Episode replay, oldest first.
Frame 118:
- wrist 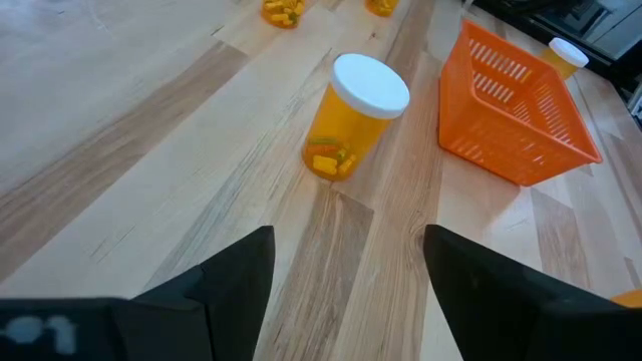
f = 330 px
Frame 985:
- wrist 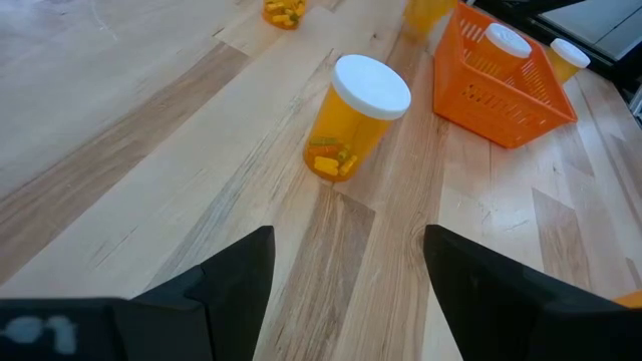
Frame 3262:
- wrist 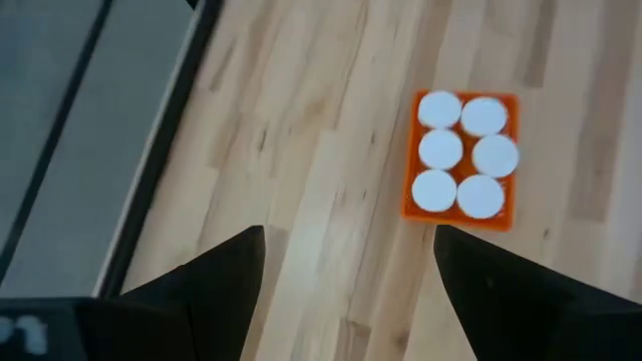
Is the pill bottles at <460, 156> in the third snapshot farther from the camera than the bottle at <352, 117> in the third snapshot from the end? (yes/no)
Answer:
Yes.
